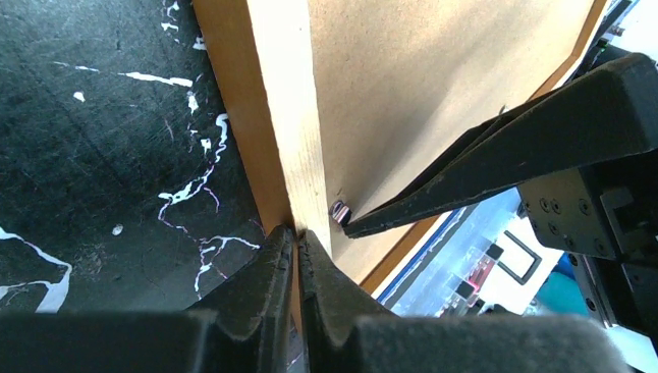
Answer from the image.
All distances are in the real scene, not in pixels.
<question>What is the distance between pixel <67, 255> and pixel <536, 0>, measured point to point?</question>
<answer>24.7 centimeters</answer>
<question>Tell me whether pixel <536, 0> is closer to the camera than pixel <231, 310>. Yes or no?</question>
<answer>no</answer>
<question>How far away from the viewer does pixel <95, 98> sit?</question>
<answer>8.5 centimeters</answer>
<question>So how far away from us is pixel <299, 138> in this picture?</question>
<answer>11.4 centimeters</answer>
<question>Out of pixel <426, 15> and pixel <283, 268>, which is closer in?</question>
<answer>pixel <283, 268></answer>
